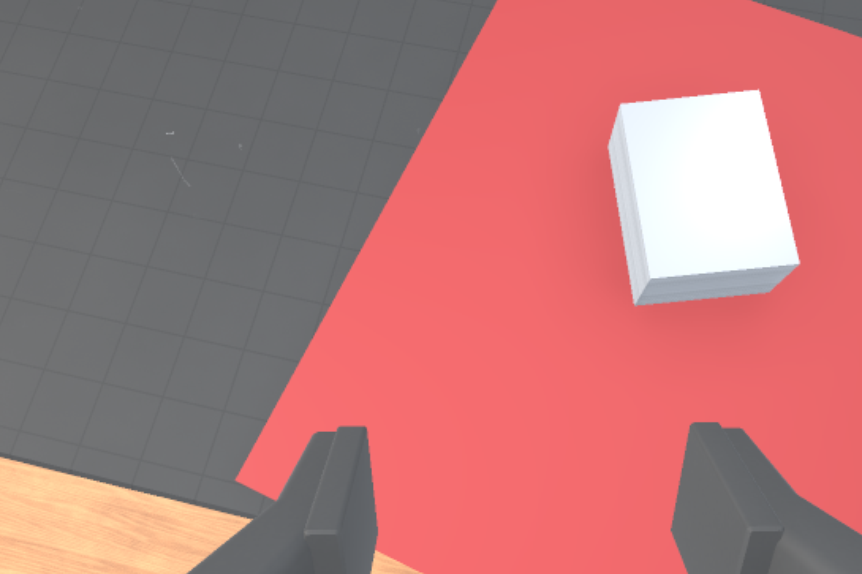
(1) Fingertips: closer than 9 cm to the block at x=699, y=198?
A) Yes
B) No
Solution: B
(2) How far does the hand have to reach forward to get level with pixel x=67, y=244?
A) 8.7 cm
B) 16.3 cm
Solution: B
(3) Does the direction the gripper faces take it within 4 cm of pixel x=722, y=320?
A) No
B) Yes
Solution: A
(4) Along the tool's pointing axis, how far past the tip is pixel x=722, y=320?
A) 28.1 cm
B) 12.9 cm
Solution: B
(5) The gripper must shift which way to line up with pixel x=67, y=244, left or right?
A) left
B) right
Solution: A
